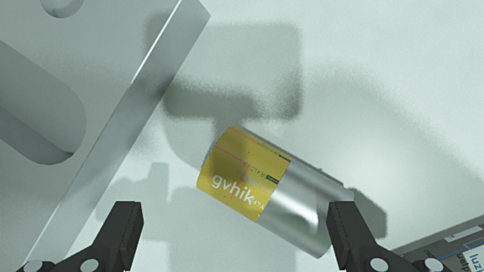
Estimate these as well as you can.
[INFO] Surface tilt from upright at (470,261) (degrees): 90°
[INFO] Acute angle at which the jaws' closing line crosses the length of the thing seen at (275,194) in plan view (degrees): 29°
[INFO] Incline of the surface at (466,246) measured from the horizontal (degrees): 89°
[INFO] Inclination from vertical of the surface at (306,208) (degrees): 79°
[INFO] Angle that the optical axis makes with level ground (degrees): 81°
